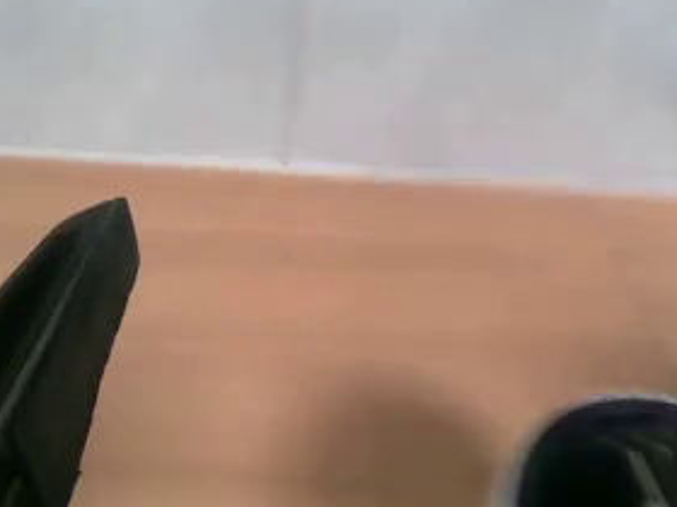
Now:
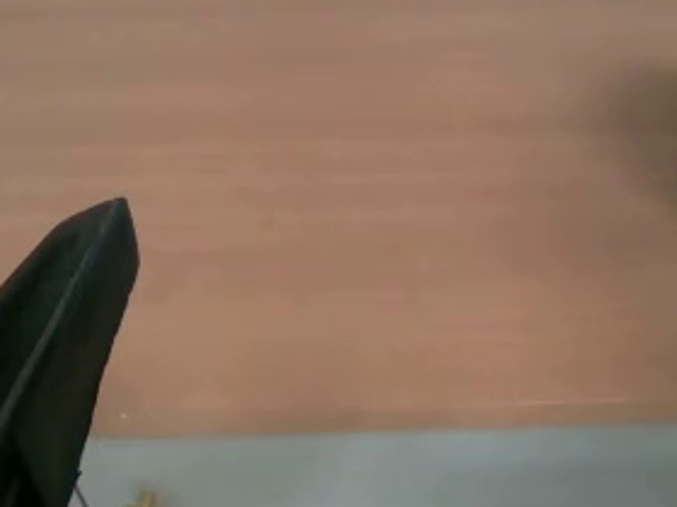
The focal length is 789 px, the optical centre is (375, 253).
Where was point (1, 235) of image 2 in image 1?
out of view
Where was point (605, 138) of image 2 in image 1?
[297, 496]
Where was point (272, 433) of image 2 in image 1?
out of view
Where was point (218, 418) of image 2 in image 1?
out of view
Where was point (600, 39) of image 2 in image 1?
[336, 325]
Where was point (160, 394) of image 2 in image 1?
out of view
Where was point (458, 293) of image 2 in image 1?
out of view
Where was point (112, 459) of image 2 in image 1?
out of view
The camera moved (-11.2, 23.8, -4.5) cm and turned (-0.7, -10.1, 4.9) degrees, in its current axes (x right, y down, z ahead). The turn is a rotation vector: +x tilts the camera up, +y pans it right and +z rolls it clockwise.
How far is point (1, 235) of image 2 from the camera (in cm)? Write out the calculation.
Same point in image 1: out of view, so can't triangulate
Depth by eye ~ 48.5 cm
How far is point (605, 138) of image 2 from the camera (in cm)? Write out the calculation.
Same point in image 1: (297, 496)
Lens distortion: small
With the camera's turn undone = (297, 496) rotated by (0.7, 10.1, -4.9) degrees = (457, 485)
Disparity in y = 485 - 138 = 347 px
Pixels from centre = 485 - 253 = 232 px
Depth = (focal length * move down - pixels from centre * move ahead) / disparity = (789 * 23.8 - 232 * (-4.5)) / 347 = (18778.2 - (-1044)) / 347 = 19822.2 / 347 = 57.1 cm
